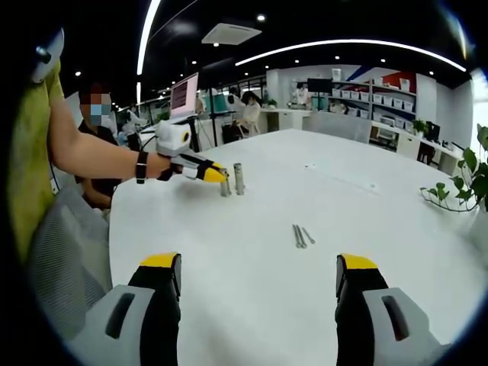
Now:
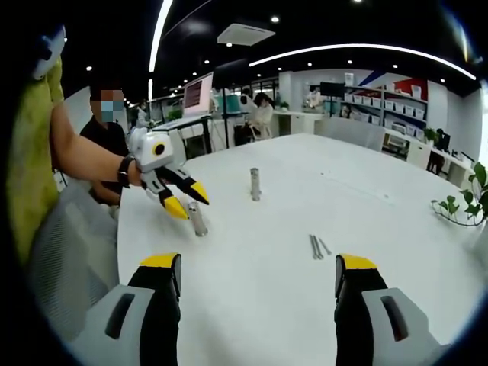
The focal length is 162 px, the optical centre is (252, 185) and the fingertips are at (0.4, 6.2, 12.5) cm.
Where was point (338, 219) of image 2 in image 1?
[324, 209]
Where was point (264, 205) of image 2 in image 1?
[249, 200]
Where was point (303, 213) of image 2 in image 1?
[287, 205]
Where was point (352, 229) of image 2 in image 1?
[338, 219]
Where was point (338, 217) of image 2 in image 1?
[323, 208]
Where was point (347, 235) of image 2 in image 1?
[332, 224]
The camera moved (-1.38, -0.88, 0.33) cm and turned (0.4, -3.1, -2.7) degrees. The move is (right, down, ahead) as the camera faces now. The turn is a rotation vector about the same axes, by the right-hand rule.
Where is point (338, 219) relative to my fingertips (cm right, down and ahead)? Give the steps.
Same point in image 1: (324, 209)
Lens distortion: too large to triangulate
Depth by eye ≈ 29.4 cm
Right of the camera ≈ 17.8 cm
Down from the camera ≈ 6.9 cm
From the fingertips = (right, down, depth) - fingertips = (17.8, 6.9, 29.4) - (0.4, 6.2, 12.5) = (17.4, 0.7, 16.9) cm
Is that point where the fingertips would close? no
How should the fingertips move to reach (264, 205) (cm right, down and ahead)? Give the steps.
Same point in image 1: (249, 200)
Lens distortion: small
Without the rotation = (249, 200) rotated by (-0.4, 3.1, 2.7) degrees = (257, 201)
Shift in x = 257 - 264 = -7 px, too small to triangulate
Depth by eye ≈ 35.6 cm
Right of the camera = (x - centre x) · depth / focal length = (264 - 252) · 35.6 / 162 = 2.6 cm
Down from the camera = (y - centre y) · depth / focal length = (205 - 185) · 35.6 / 162 = 4.4 cm
From the fingertips = (right, down, depth) - fingertips = (2.6, 4.4, 35.6) - (0.4, 6.2, 12.5) = (2.2, -1.8, 23.1) cm
Is that point where the fingertips would close? no
